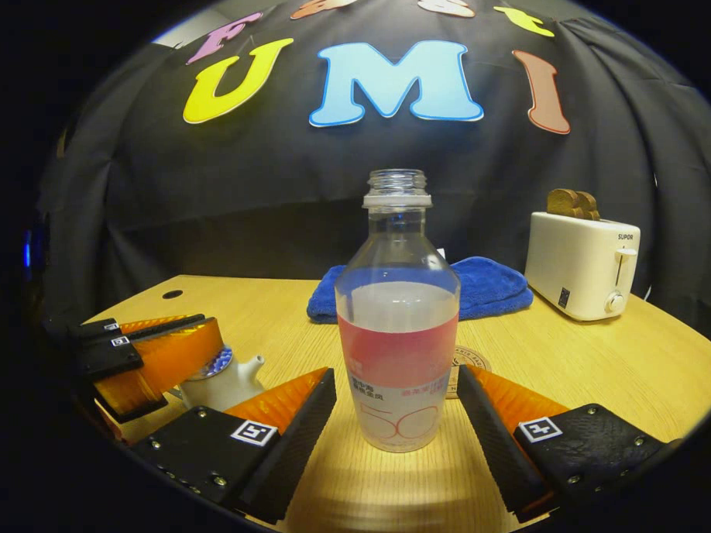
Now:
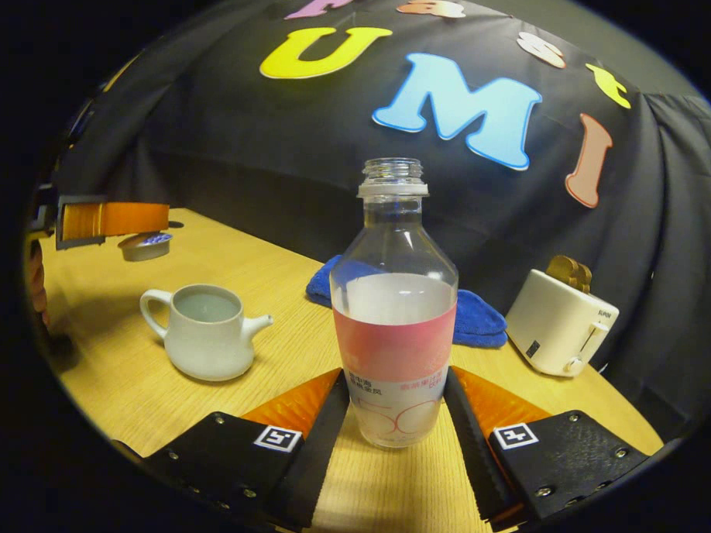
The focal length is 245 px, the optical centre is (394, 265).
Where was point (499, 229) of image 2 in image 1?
[483, 185]
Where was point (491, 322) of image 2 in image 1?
[509, 282]
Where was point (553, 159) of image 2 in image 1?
[505, 99]
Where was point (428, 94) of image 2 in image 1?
[355, 81]
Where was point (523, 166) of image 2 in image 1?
[478, 115]
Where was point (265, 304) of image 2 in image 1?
[273, 340]
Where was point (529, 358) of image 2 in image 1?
[563, 308]
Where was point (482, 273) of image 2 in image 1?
[484, 234]
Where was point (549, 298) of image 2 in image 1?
[561, 238]
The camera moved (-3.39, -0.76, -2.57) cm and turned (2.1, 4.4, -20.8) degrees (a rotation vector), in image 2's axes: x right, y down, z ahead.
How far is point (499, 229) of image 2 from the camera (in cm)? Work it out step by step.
In image 1: (483, 185)
Lens distortion: too large to triangulate
Depth: about 49.8 cm
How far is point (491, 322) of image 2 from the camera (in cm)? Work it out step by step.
In image 1: (509, 282)
Lens distortion: too large to triangulate
Depth: about 39.6 cm
